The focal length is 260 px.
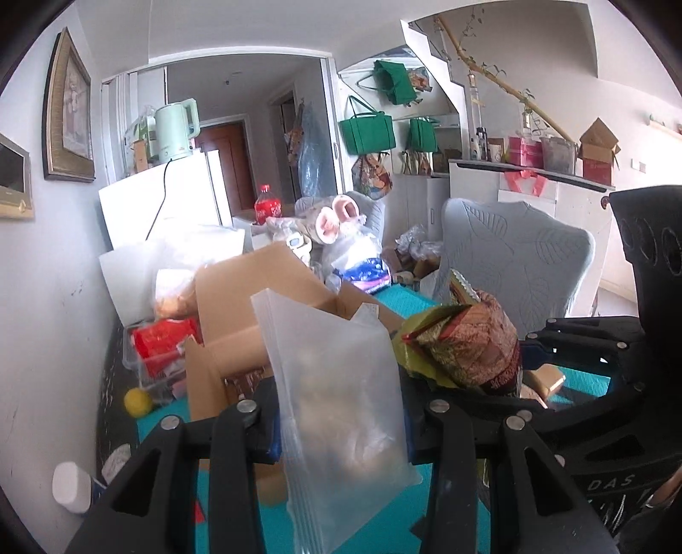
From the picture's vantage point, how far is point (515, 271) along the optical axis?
0.538 metres

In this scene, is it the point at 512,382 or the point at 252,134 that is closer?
the point at 512,382

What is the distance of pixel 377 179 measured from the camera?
198.4cm

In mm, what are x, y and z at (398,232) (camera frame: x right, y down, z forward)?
(565, -536, 2440)

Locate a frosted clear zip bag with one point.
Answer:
(341, 409)

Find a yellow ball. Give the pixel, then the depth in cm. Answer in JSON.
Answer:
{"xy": [137, 402], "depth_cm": 31.2}

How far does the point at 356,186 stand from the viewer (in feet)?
6.636

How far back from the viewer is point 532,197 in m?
1.157

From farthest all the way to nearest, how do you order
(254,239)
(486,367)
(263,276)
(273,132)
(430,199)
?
(273,132) → (430,199) → (254,239) → (263,276) → (486,367)

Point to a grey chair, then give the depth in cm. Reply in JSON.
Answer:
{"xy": [512, 260], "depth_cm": 54.7}

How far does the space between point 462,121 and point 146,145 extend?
202.0 centimetres

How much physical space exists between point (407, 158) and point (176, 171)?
211.5cm

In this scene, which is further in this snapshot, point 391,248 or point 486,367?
point 391,248

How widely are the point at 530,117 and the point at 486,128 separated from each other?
1.260 ft

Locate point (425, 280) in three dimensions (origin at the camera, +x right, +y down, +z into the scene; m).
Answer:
(0.601, -0.056, 1.782)

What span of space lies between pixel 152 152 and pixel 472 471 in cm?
127.3

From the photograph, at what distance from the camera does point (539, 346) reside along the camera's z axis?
0.114 meters

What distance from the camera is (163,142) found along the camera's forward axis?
70.6 cm

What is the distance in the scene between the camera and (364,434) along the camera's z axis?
8.2 cm

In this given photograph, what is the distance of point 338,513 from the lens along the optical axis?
70 millimetres
